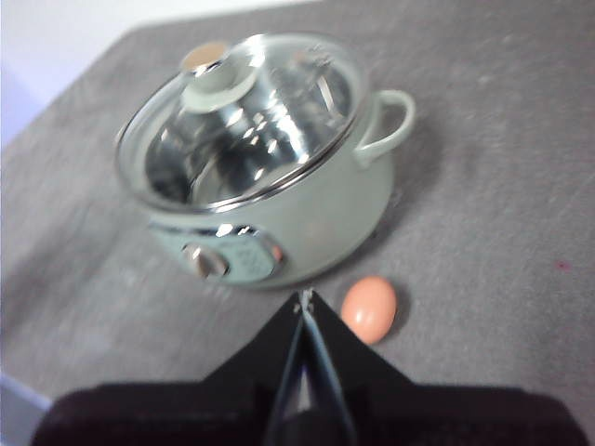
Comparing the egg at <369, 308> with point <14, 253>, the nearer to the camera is the egg at <369, 308>.
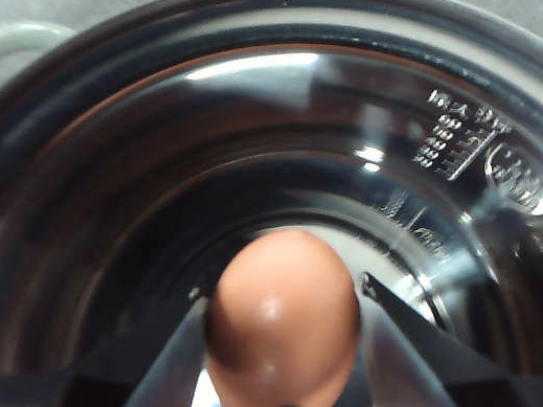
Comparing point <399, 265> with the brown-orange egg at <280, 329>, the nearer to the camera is the brown-orange egg at <280, 329>.
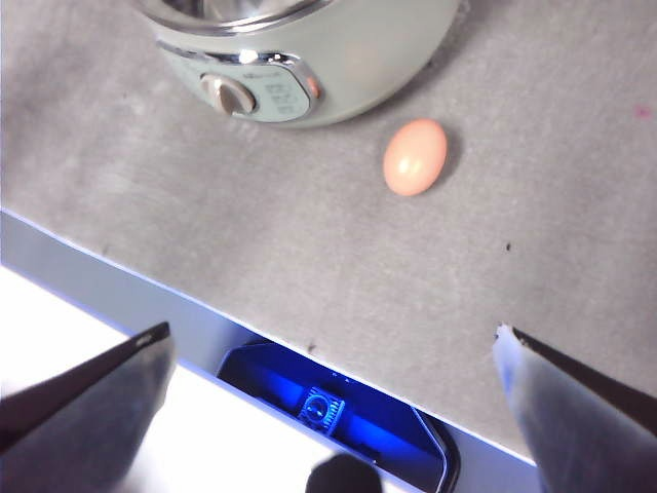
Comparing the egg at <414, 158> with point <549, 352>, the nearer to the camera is point <549, 352>.
